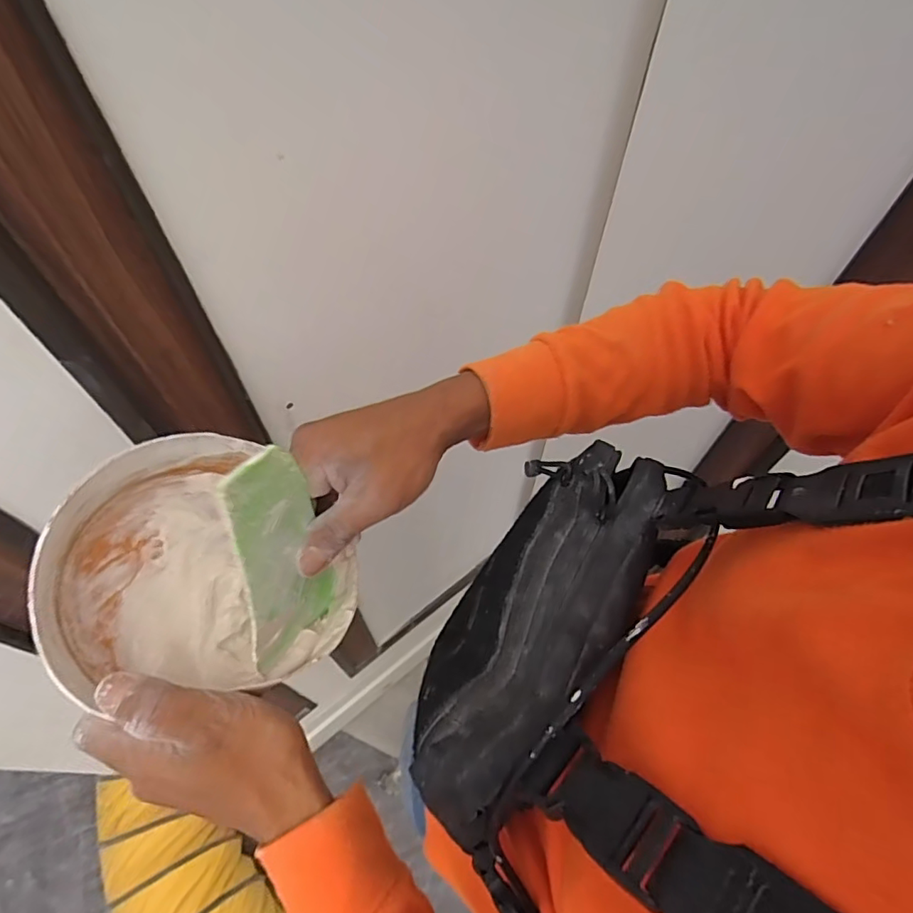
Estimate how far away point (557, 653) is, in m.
0.264
